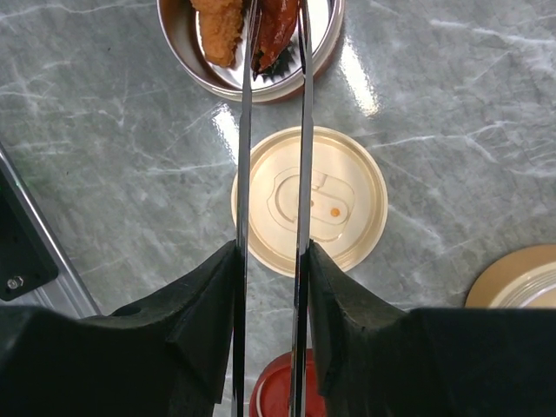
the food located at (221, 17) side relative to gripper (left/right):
left
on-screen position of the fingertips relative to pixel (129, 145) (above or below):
below
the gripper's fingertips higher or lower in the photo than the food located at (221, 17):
lower
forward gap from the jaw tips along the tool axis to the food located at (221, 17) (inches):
6
